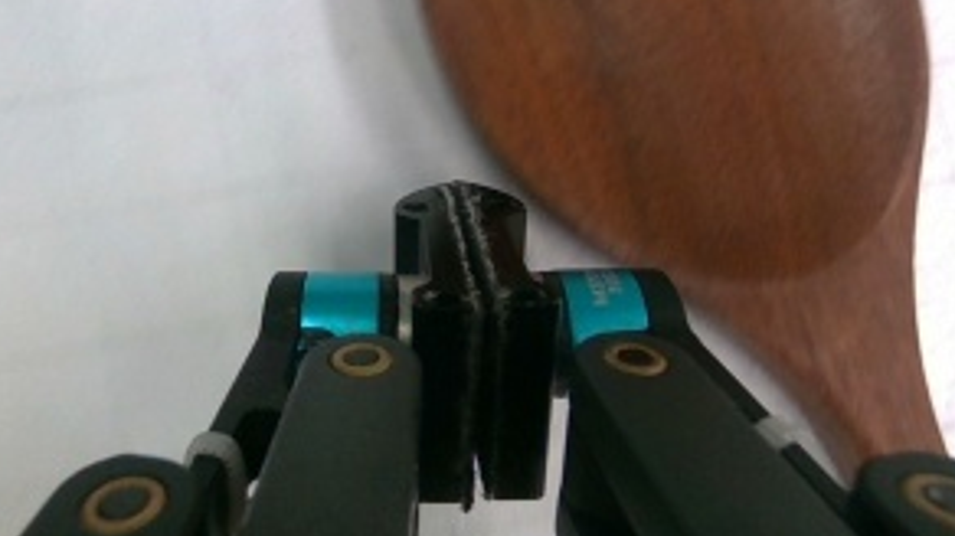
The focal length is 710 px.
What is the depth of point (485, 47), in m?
0.11
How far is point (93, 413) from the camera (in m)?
0.10
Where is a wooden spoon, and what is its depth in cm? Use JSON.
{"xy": [681, 37], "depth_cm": 11.5}
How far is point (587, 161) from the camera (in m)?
0.10
